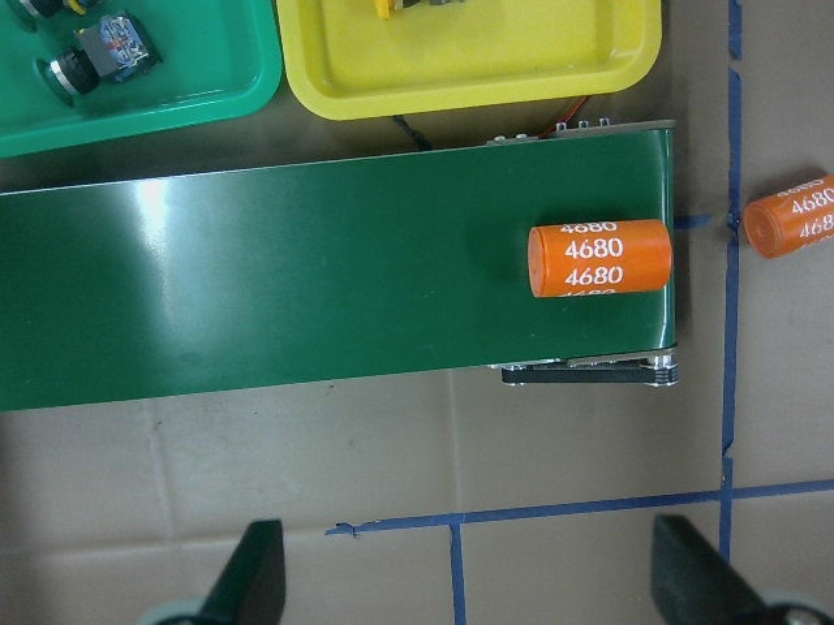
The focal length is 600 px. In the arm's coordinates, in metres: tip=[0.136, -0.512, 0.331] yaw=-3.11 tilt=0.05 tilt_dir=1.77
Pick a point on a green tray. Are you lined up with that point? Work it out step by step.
Green tray: pixel (222, 68)
Spot straight below the gripper: (435, 343)
Error right in the image ≈ -0.153 m
Error up in the image ≈ 0.199 m
Image right, in the arm's axes = (cos(yaw), sin(yaw)) = (cos(-3.11), sin(-3.11)) = (-1.000, -0.032)
Image up, in the arm's axes = (-sin(yaw), cos(yaw)) = (0.032, -1.000)
Move = error right × image right + error up × image up = -0.153 × (-1.000, -0.032) + 0.199 × (0.032, -1.000) = (0.159, -0.194) m
Target = tip + move = (0.136, -0.512) + (0.159, -0.194) = (0.295, -0.706) m
Length of the move = √(0.159² + (-0.194)²) = 0.251 m
Lined up (within 0.02 m)? 0.251 ≥ 0.02, so no
